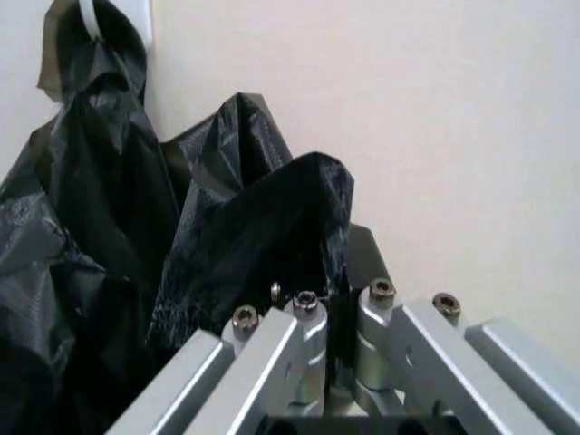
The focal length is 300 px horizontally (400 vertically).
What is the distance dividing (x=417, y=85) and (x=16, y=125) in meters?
0.288

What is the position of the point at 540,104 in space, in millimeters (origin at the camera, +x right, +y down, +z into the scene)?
(203, -70, 233)

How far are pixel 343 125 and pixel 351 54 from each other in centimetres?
3.8

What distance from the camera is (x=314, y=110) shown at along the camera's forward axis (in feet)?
0.714

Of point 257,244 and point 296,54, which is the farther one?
point 296,54

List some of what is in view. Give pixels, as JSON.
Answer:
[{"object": "bag", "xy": [263, 236]}, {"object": "hook", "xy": [137, 13]}]

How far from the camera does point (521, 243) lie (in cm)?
25.6

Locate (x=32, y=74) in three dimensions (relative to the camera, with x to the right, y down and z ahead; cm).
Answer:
(-17.3, -7.4, 19.7)

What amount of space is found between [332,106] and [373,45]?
1.72 inches

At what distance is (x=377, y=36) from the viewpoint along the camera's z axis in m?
0.211

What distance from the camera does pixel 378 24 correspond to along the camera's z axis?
20.9cm

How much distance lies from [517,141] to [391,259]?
0.124 m

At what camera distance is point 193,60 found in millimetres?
204

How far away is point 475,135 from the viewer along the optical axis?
23.3cm

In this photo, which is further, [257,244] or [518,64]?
[518,64]

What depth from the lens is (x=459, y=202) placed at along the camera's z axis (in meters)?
0.243

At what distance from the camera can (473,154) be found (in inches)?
9.29
